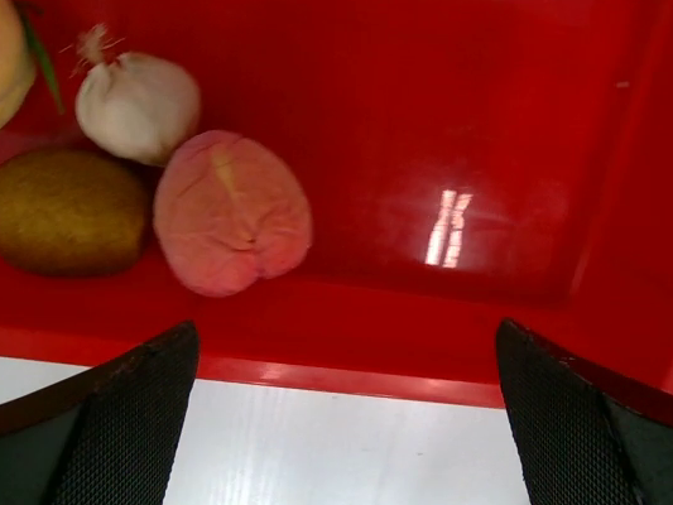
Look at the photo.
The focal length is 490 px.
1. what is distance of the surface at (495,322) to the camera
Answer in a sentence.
The surface at (495,322) sits about 24.7 cm away.
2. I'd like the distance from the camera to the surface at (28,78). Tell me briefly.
Estimated at 20.0 cm.
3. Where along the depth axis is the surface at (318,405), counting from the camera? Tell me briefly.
Somewhere near 28.7 cm.
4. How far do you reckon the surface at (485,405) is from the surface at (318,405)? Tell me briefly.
Looks like 11.4 cm.
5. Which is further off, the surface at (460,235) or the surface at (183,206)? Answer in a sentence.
The surface at (460,235) is further.
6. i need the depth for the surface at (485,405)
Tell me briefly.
Estimated at 20.3 cm.
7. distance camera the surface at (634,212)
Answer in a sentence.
The depth is 23.1 cm.
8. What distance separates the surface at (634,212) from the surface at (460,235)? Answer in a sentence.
The distance is about 8.3 cm.
